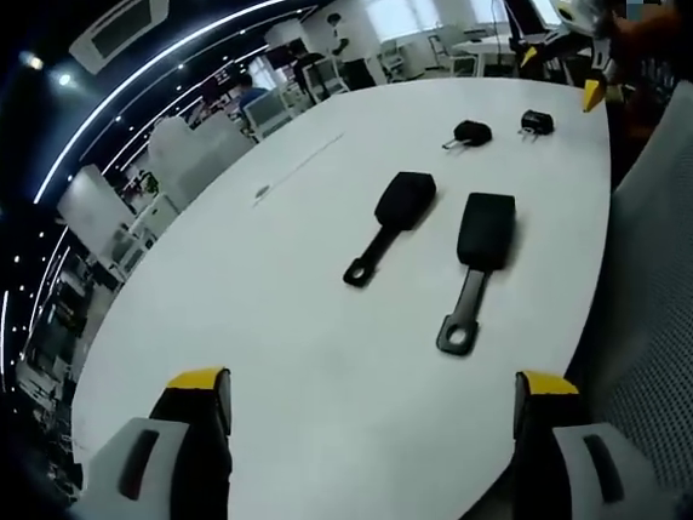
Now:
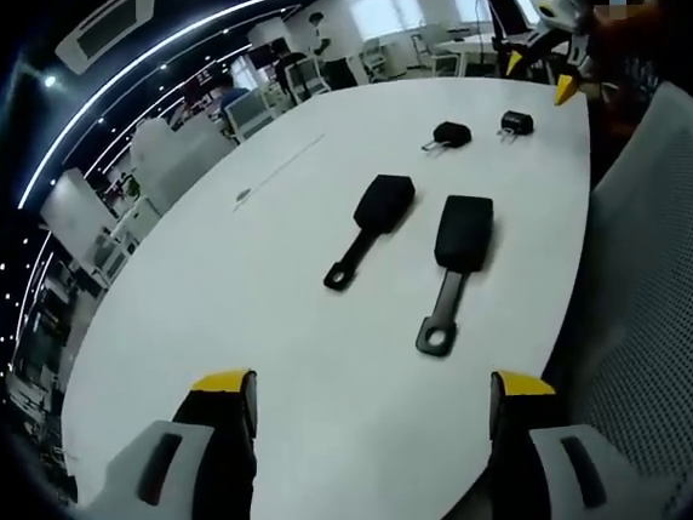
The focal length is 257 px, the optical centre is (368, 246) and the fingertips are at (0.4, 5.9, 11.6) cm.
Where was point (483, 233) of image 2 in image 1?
[505, 231]
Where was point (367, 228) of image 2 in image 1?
[388, 225]
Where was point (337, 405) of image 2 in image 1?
[353, 404]
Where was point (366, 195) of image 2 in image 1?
[387, 192]
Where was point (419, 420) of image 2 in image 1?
[438, 420]
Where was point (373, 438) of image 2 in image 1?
[390, 438]
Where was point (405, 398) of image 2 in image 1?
[424, 397]
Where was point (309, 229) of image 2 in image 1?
[329, 226]
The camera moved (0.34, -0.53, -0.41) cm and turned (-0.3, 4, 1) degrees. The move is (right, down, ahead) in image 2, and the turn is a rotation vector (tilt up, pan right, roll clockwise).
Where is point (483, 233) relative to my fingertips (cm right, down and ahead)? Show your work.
Same point in image 1: (505, 231)
Lens distortion: too large to triangulate
Depth by eye ≈ 21.4 cm
Right of the camera ≈ 10.3 cm
Down from the camera ≈ -1.2 cm
Offset = (right, down, depth) - fingertips = (10.3, -1.2, 21.4) - (0.4, 5.9, 11.6) = (9.9, -7.1, 9.8) cm
Between the fingers? no
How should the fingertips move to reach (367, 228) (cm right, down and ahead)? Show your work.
Same point in image 1: (388, 225)
Lens distortion: small
With the camera's turn undone = (388, 225) rotated by (0.3, -4, -1) degrees = (370, 224)
Disparity in y = 224 - 228 = -4 px, too small to triangulate
Depth by eye ≈ 28.7 cm
Right of the camera = (x - centre x) × depth / focal length = (367 - 368) × 28.7 / 257 = -0.1 cm
Down from the camera = (y - centre y) × depth / focal length = (228 - 246) × 28.7 / 257 = -2.0 cm
Offset = (right, down, depth) - fingertips = (-0.1, -2.0, 28.7) - (0.4, 5.9, 11.6) = (-0.5, -7.9, 17.1) cm
Between the fingers? no
